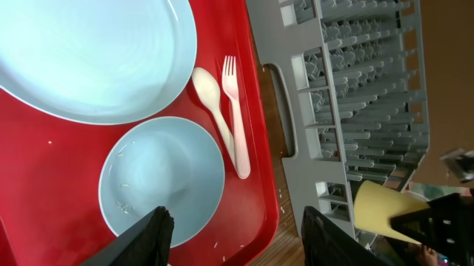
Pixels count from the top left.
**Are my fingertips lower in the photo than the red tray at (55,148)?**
Yes.

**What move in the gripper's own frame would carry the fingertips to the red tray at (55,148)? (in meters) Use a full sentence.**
Measured from the fingertips in the gripper's own frame, the red tray at (55,148) lies 0.152 m left, 0.027 m down and 0.102 m forward.

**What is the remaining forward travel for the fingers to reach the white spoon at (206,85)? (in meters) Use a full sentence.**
Depth-wise, along the approach, the white spoon at (206,85) lies in front of the fingers by 0.211 m.

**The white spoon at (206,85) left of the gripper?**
Yes.

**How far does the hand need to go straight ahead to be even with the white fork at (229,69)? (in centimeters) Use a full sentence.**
The fingertips would come level with the white fork at (229,69) after a forward move of 24.7 cm.

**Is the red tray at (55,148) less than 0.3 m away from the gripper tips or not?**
Yes.

